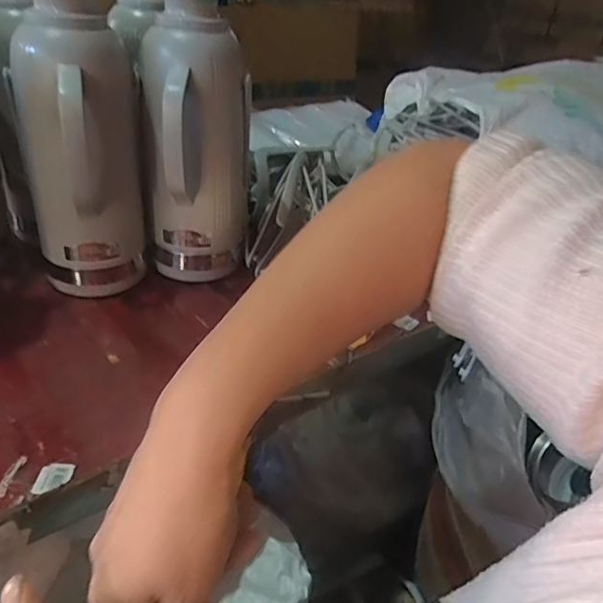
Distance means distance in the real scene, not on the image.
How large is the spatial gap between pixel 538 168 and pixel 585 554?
175 mm

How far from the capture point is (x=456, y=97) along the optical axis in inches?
34.90

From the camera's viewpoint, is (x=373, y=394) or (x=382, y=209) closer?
(x=382, y=209)

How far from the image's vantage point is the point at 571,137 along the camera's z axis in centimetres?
85.5

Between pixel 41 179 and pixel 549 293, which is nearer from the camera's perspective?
pixel 549 293

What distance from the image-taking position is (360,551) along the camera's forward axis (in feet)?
3.482

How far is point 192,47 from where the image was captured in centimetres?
63.0

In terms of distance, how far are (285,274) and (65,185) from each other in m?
0.454

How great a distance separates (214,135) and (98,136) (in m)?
0.137

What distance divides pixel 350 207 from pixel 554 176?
0.103 metres

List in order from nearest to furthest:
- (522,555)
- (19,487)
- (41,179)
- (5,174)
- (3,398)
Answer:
(522,555) < (19,487) < (3,398) < (41,179) < (5,174)

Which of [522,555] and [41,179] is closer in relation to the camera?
[522,555]

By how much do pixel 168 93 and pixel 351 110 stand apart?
938mm

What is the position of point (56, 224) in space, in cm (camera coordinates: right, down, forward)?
(-30.3, -9.6, 67.6)

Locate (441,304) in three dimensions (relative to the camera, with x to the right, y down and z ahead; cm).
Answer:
(7.8, 0.2, 30.6)

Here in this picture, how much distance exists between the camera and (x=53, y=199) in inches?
25.85

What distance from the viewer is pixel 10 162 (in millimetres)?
753

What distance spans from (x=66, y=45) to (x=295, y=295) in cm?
47.7

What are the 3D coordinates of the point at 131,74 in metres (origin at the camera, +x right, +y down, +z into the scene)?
(-0.200, -0.267, 0.640)

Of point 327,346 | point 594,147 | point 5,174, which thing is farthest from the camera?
point 594,147

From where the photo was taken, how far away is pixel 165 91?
629 mm

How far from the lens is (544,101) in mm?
878

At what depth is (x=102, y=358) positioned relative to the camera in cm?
62.2
